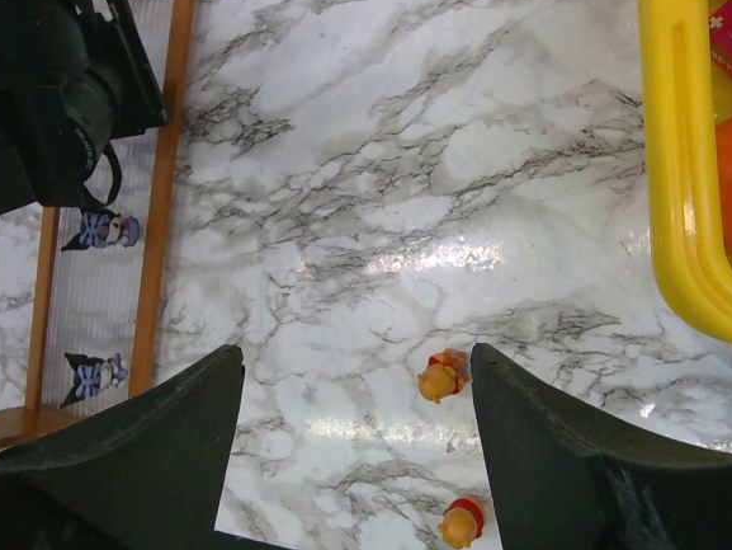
Which of the surface at (x=678, y=13) and the surface at (x=274, y=543) is the camera farther from? -> The surface at (x=274, y=543)
Can you tell how far the surface at (x=55, y=374) is from the camera? Use cm. Roughly is fine. -> Around 56 centimetres
If I'm looking through this camera, how far away is the surface at (x=599, y=123)? Use cm. Roughly is fine. -> Around 34 centimetres
What's the depth to the surface at (x=416, y=222)? Use cm. Roughly is fine. -> Around 39 centimetres
State how much farther from the camera the surface at (x=492, y=214) is than the surface at (x=241, y=377). Use cm. Roughly is fine. -> Around 22 centimetres
How far apart, point to point, are the surface at (x=241, y=377) and the surface at (x=274, y=543)? Use cm. Roughly is fine. -> Around 37 centimetres
